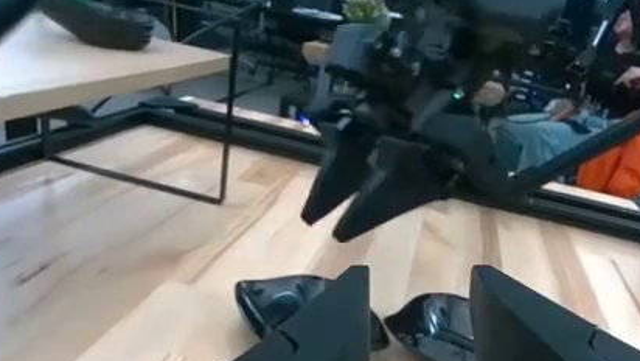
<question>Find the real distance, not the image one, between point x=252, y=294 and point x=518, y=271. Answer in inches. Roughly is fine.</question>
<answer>11</answer>
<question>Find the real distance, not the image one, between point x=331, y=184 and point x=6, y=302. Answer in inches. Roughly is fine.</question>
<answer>9</answer>
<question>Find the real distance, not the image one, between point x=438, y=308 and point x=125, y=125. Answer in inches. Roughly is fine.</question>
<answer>21</answer>
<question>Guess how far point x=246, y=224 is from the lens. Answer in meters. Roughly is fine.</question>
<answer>0.50</answer>
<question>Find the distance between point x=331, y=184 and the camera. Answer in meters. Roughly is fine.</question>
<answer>0.38</answer>
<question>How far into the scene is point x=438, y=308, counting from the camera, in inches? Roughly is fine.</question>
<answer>14</answer>
